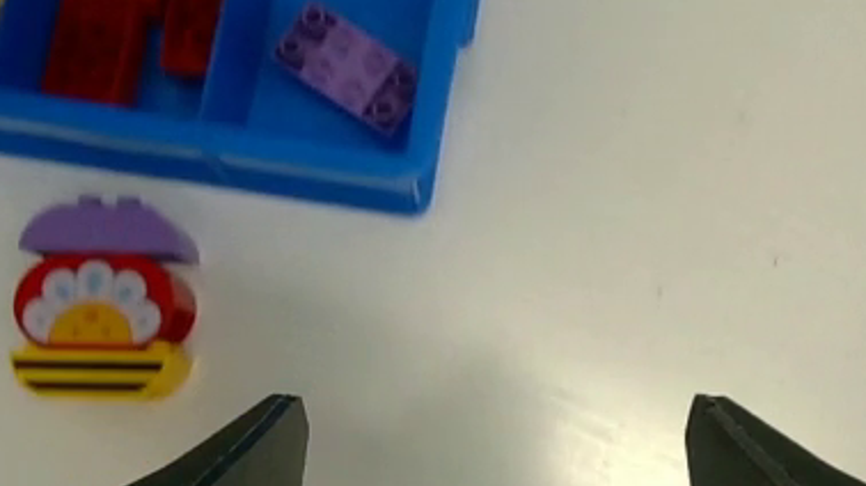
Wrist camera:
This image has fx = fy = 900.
Input: If we moved the red lego at (x=99, y=40) instead of the camera, which way sideways would it need to go to be horizontally centred in the photo? Answer in JSON.
Output: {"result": "right"}
Input: Image-frame direction for moving the purple rounded brick at (x=90, y=223) into line with the gripper: left or right? Answer in JSON.
Output: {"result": "right"}
Input: do the fingertips overshoot the red lego at (x=99, y=40) when the gripper goes 32cm forward? Answer in JSON.
Output: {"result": true}
Input: Picture-wise, does getting the purple rounded brick at (x=90, y=223) to the red lego at (x=99, y=40) require moving it down or up? Answer in JSON.
Output: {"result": "up"}
